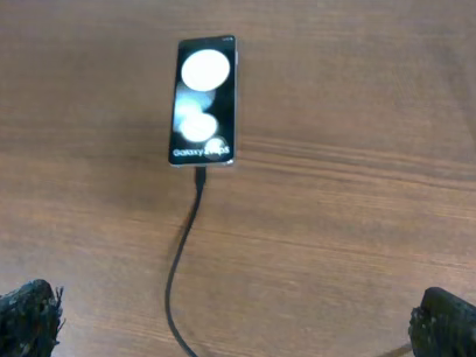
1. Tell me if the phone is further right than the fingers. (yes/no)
no
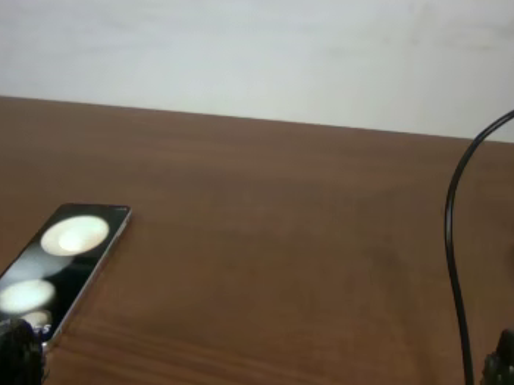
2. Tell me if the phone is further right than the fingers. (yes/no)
no
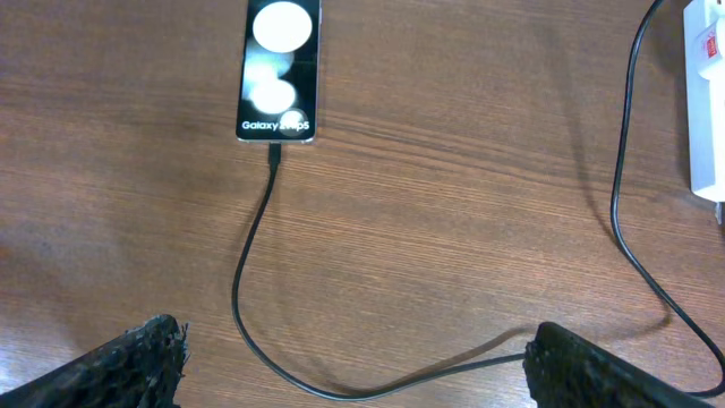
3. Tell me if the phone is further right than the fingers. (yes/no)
no
